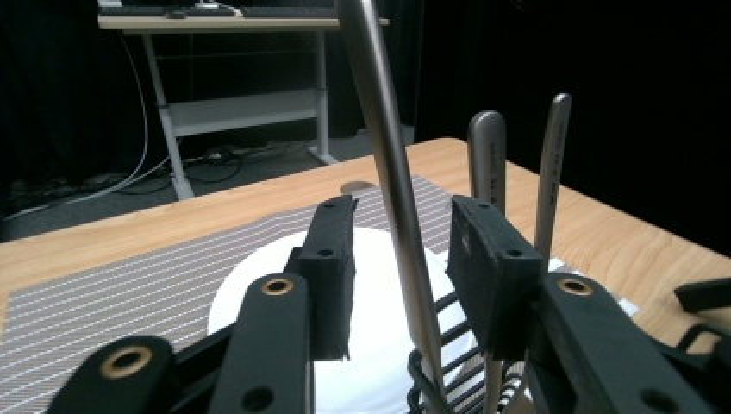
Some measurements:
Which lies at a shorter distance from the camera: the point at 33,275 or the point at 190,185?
The point at 33,275.

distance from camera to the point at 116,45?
157.1 cm.

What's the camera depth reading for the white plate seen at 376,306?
30.9 cm.

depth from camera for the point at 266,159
204.8 cm.

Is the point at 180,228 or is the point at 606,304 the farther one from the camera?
The point at 180,228.

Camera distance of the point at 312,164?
201.8 cm.

